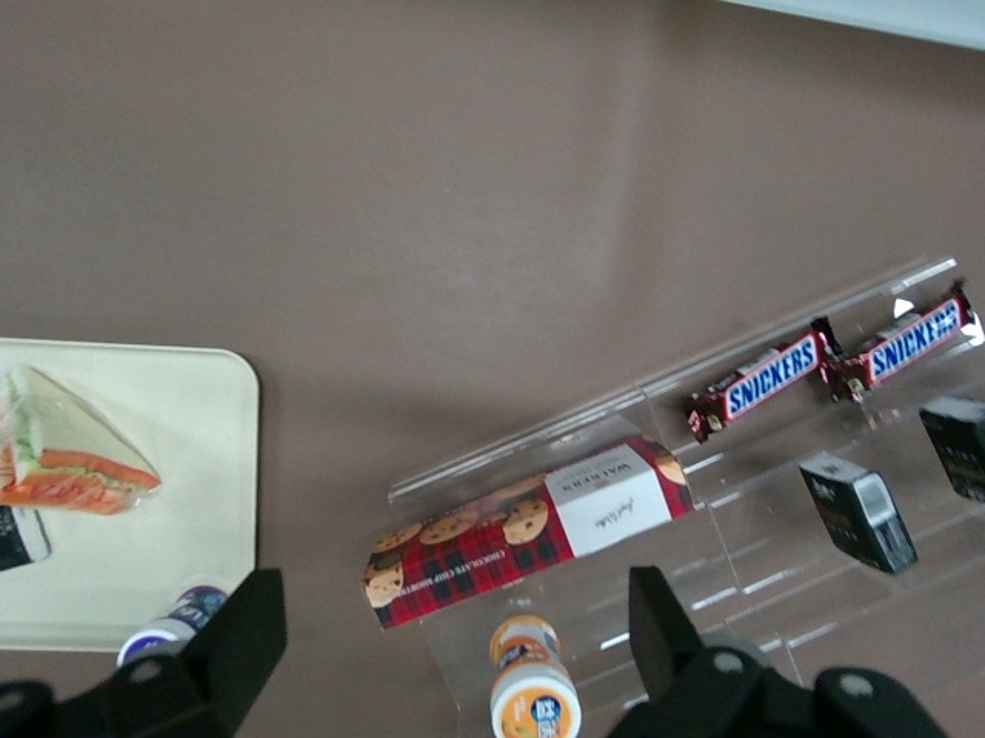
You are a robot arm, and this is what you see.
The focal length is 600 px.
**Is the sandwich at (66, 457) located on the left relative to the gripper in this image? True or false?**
True.

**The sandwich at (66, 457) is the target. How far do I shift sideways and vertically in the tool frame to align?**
You'd move 30.5cm left and 4.5cm down.

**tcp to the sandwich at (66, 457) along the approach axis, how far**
26.6cm or so.

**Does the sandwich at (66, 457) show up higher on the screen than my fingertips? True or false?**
True.

